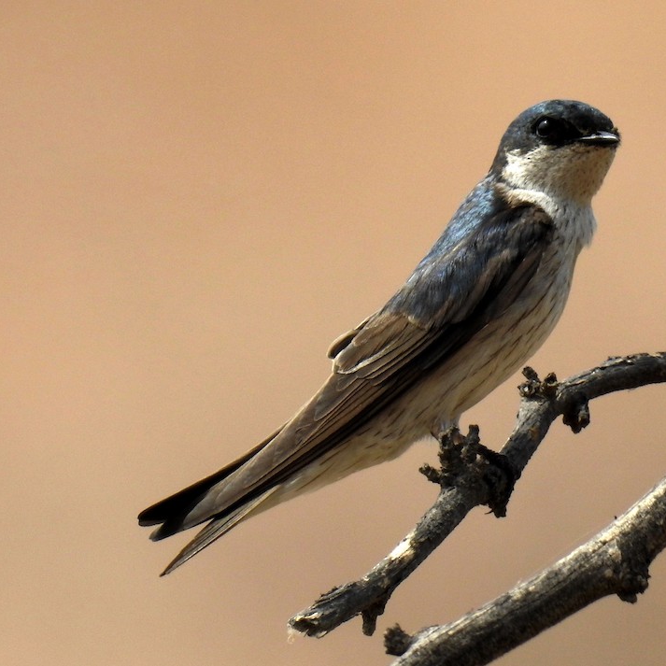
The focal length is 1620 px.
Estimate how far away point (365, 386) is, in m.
0.337
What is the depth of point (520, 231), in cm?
34.8
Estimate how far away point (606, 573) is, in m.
0.279
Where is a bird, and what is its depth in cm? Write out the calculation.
Pixel: (431, 329)
Edge pixels: (164, 574), (618, 134)
Span in the image = sqrt((618 - 164)^2 + (574 - 134)^2) = 632 px
True span ≈ 13.3 cm
Distance from the camera = focal length * true span / span in the image = 1620 * 13.3 / 632 = 34.1 cm
